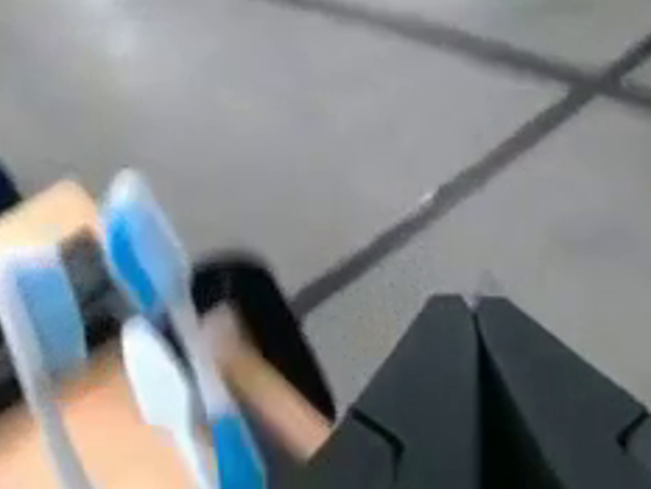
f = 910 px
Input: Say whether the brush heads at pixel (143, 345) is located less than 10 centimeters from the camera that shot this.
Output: No
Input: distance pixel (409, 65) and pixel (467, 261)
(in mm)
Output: A string stretched from pixel (409, 65) to pixel (467, 261) would measure 854 millimeters.
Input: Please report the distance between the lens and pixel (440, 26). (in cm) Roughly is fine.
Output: Pixel (440, 26) sits 256 centimeters from the camera.
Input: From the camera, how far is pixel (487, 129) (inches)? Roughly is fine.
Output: In this image, the depth of pixel (487, 129) is roughly 82 inches.
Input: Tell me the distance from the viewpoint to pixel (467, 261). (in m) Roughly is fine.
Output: The distance between the lens and pixel (467, 261) is 1.75 meters.
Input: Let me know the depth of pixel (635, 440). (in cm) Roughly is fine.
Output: The estimated depth of pixel (635, 440) from the camera is 7 centimeters.
